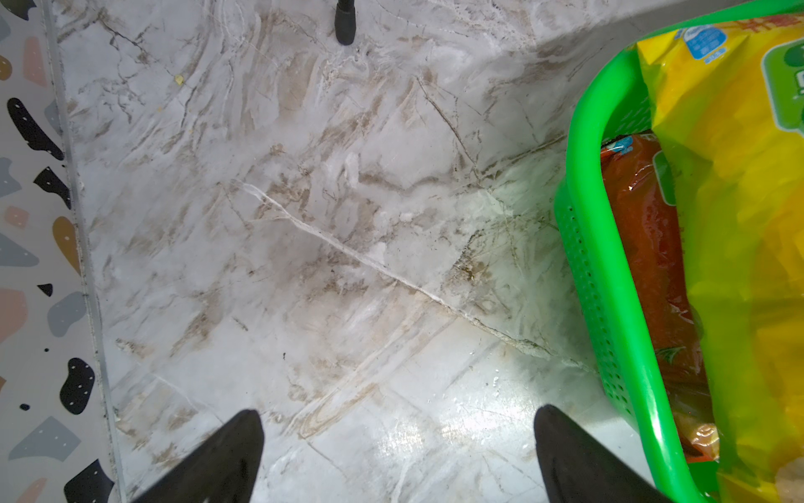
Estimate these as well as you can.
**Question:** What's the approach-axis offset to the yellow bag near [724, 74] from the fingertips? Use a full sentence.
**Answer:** The forward offset of the yellow bag from the gripper's fingertips along the gripper's axis is 3.1 inches.

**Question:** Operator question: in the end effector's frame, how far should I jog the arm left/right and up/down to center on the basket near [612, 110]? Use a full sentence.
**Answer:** The in-plane displacement from the gripper axis to the basket near [612, 110] amounts to 4.5 inches to the right and 3.4 inches up.

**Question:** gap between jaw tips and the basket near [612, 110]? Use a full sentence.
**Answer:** The Euclidean distance from the gripper fingertips to the basket is 7.1 inches.

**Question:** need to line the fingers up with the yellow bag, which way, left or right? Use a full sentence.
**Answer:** The yellow bag is positioned to the gripper's right.

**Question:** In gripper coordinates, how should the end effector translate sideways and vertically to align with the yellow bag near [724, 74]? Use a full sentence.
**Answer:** Aligning the claw with the yellow bag near [724, 74] in gripper coordinates takes 5.5 inches to the right and 4.0 inches up.

